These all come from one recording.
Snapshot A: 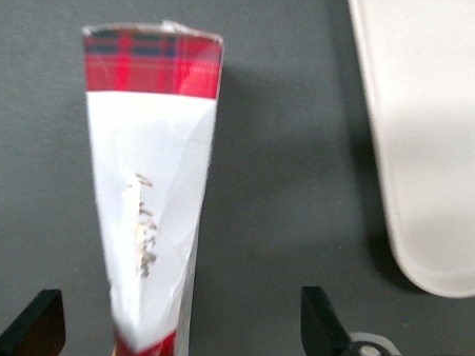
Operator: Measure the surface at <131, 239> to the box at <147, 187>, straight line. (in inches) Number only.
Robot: 0.6
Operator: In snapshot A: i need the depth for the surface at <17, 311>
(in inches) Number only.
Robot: 9.0
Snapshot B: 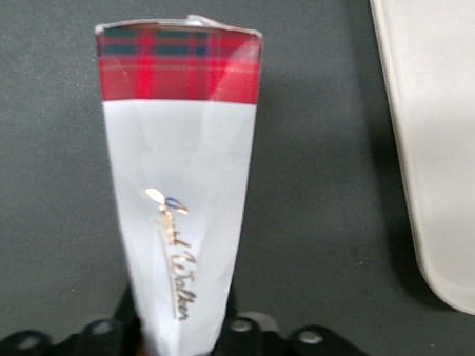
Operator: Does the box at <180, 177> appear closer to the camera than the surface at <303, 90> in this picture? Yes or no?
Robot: yes
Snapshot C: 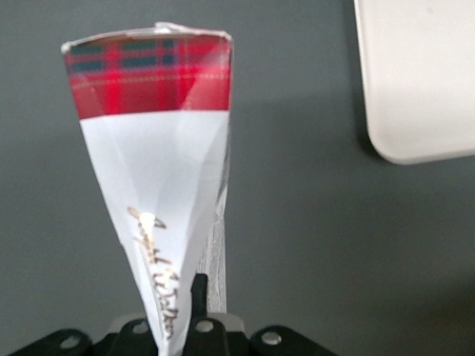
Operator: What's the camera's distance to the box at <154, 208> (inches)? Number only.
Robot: 3.6
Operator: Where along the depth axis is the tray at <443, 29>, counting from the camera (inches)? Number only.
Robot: 15.2
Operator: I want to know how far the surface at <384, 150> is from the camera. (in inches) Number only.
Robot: 16.3
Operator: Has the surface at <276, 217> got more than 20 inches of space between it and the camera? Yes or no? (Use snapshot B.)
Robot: no
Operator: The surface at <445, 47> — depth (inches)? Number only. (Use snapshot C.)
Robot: 15.4
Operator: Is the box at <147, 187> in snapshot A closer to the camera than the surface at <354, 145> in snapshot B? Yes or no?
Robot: yes
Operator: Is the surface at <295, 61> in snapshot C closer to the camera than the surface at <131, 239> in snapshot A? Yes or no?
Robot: no
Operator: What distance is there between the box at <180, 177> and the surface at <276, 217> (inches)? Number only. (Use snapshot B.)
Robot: 4.5
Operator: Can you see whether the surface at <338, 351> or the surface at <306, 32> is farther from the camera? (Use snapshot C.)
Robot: surface at <338, 351>
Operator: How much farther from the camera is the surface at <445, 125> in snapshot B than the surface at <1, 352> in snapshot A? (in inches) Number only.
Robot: 3.6
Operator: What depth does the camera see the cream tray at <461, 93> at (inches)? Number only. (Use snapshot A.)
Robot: 8.6
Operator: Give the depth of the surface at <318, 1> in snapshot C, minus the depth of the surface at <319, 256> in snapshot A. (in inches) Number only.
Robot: 6.1
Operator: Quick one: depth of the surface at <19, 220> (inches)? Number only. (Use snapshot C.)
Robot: 17.7
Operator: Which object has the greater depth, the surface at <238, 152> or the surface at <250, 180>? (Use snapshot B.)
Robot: surface at <250, 180>
